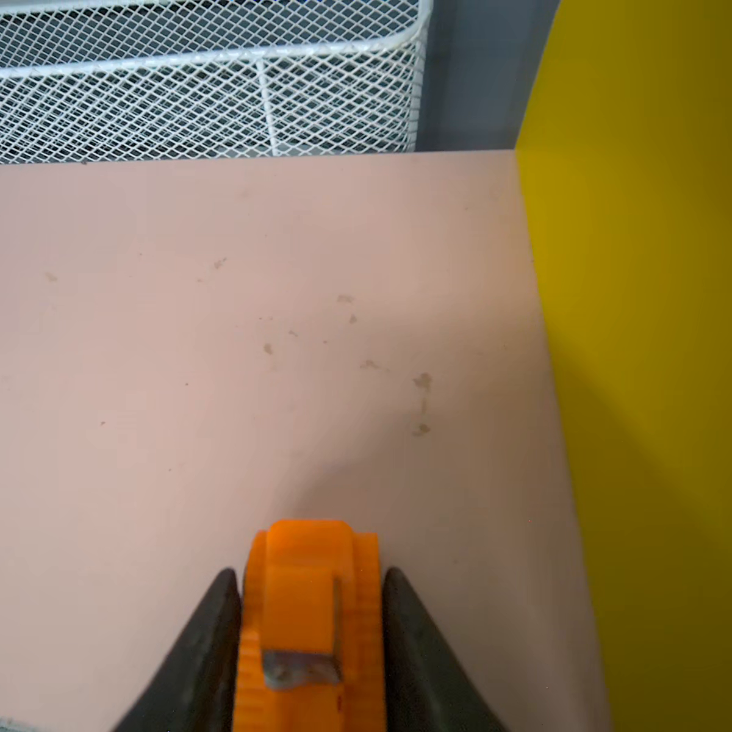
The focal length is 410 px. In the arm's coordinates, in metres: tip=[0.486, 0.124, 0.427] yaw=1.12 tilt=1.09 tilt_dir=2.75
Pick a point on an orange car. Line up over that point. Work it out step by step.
Orange car: pixel (302, 608)
Going straight down, the gripper lands at: (306, 590)
Error right in the picture ≈ 0.002 m
Error up in the picture ≈ -0.006 m
Picture right, in the arm's axes = (cos(yaw), sin(yaw)) = (cos(1.12), sin(1.12)) = (0.436, 0.900)
Picture up, in the arm's axes = (-sin(yaw), cos(yaw)) = (-0.900, 0.436)
Move = error right × picture right + error up × picture up = 0.002 × (0.436, 0.900) + (-0.006) × (-0.900, 0.436) = (0.006, -0.001) m
Goal = tip + move = (0.486, 0.124) + (0.006, -0.001) = (0.492, 0.123) m
Length of the move = √(0.006² + (-0.001)²) = 0.006 m
Lined up to begin with (within 0.02 m)? 0.006 < 0.02, so yes
